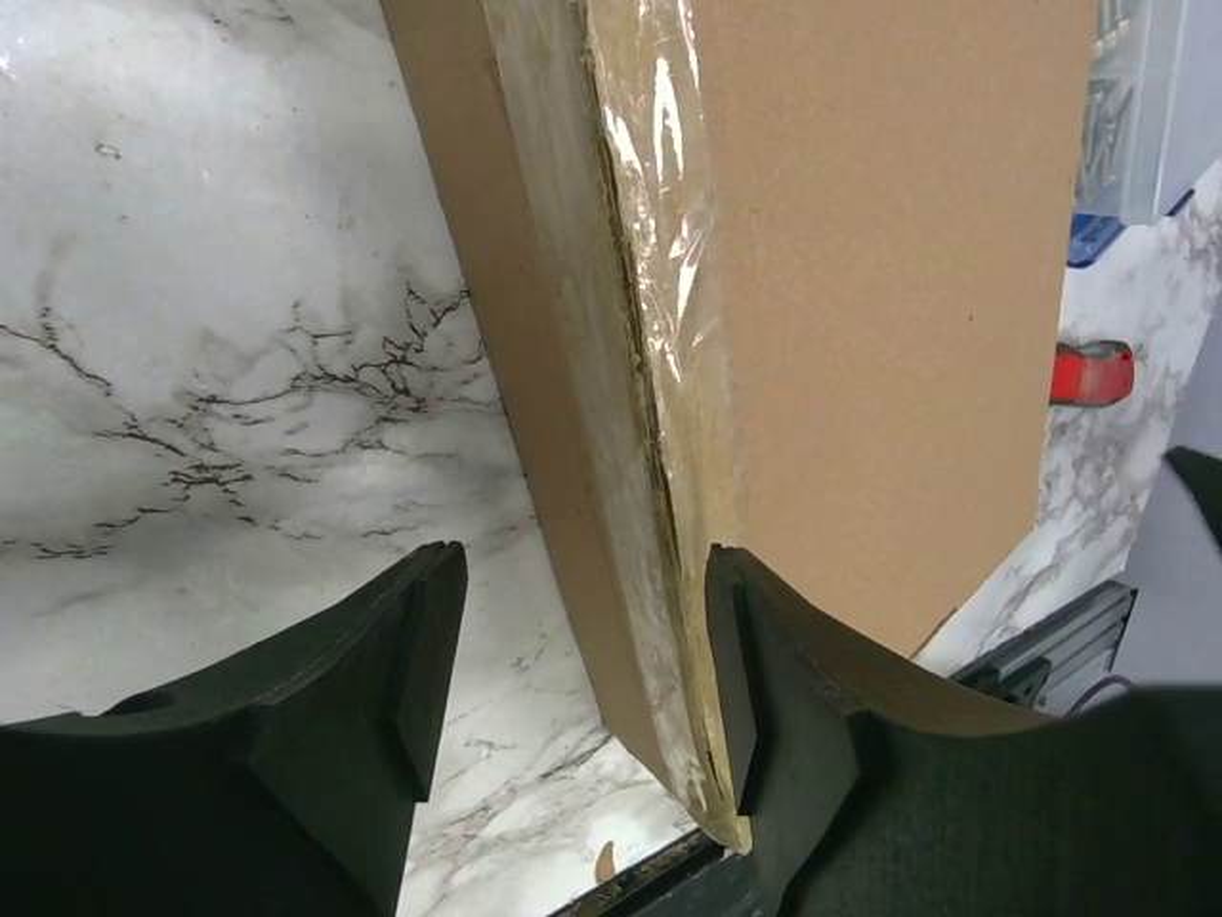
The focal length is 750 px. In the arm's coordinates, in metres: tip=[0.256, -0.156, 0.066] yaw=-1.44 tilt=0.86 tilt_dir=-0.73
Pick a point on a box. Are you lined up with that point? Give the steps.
Box: pixel (770, 333)
Where the gripper would land, going straight down: (447, 486)
Gap right in the image: about 0.042 m
Gap up in the image: about 0.042 m
Image right, in the arm's axes = (cos(yaw), sin(yaw)) = (cos(-1.44), sin(-1.44)) = (0.130, -0.991)
Image up, in the arm's axes = (-sin(yaw), cos(yaw)) = (0.991, 0.130)
Move = gap right * image right + gap up * image up = 0.042 * (0.130, -0.991) + 0.042 * (0.991, 0.130) = (0.047, -0.036) m
Goal = tip + move = (0.256, -0.156) + (0.047, -0.036) = (0.303, -0.192) m
Distance to move = sqrt(0.047^2 + (-0.036)^2) = 0.059 m
Lined up (within 0.02 m)? 0.059 >= 0.02, so no
